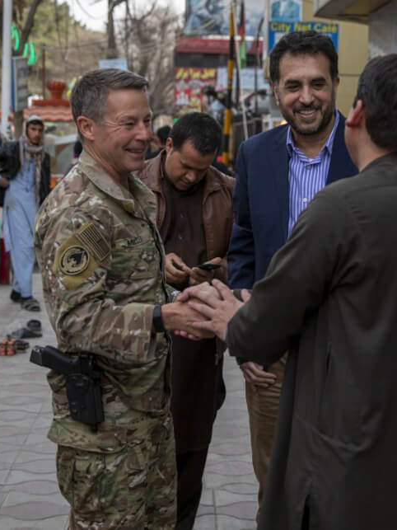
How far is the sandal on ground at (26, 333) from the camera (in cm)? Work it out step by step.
Opposite edges: (7, 334), (42, 334)
Actual span ~ 33.1 cm
Apparent span = 42 - 7 = 35 px
Focal length ~ 870 px
Distance from the camera = focal length * actual span / apparent span = 870 * 33.1 / 35 = 822.8 cm
